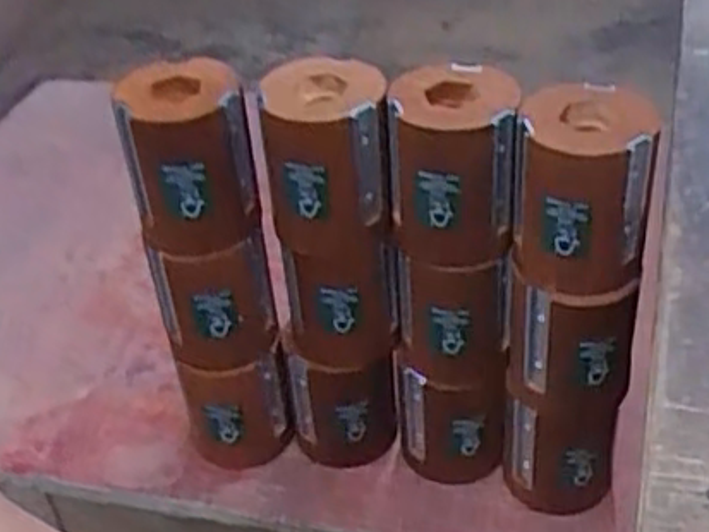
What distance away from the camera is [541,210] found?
0.57 m

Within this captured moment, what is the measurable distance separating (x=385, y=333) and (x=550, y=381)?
118mm

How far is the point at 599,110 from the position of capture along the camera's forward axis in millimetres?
556

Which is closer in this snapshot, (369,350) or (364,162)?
(364,162)

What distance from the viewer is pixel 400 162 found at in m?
0.59

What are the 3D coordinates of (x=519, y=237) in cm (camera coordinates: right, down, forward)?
(9.8, -1.7, 60.0)

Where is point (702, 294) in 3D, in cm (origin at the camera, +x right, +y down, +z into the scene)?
(18.1, 1.5, 52.2)

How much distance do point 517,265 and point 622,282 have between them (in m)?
0.06

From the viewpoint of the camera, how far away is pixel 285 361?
0.71m

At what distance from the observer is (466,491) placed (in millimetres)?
723

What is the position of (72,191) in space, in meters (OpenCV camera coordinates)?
(-0.300, -0.080, 1.095)

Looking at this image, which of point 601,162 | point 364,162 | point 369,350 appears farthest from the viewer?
point 369,350

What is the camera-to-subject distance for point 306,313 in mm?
673

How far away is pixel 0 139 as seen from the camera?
1.22 metres

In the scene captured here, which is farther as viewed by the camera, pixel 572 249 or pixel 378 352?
pixel 378 352

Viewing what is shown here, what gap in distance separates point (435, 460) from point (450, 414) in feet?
0.17

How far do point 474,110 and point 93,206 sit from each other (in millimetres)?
589

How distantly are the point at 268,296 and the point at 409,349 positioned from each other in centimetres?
10.2

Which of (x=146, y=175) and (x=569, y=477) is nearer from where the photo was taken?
(x=146, y=175)

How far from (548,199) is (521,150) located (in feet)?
0.10

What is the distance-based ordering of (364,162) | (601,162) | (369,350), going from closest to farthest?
(601,162)
(364,162)
(369,350)

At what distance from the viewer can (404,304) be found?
0.67m

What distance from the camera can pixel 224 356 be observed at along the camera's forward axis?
0.68 metres
